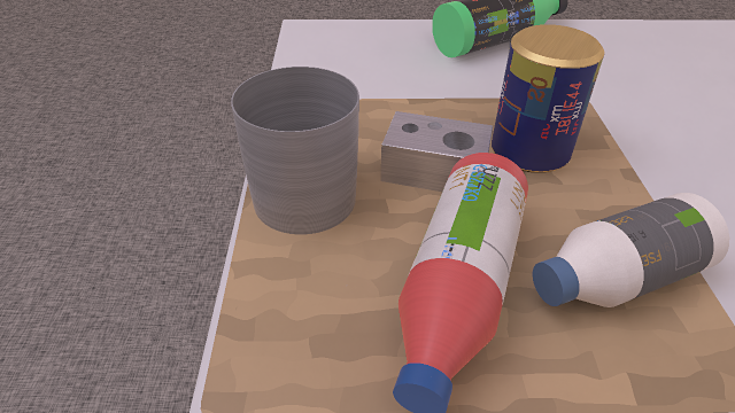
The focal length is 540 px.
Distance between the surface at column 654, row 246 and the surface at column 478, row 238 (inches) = 5
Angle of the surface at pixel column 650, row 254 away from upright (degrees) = 49
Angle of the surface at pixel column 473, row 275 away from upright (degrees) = 70
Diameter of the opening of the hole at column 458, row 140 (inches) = 1
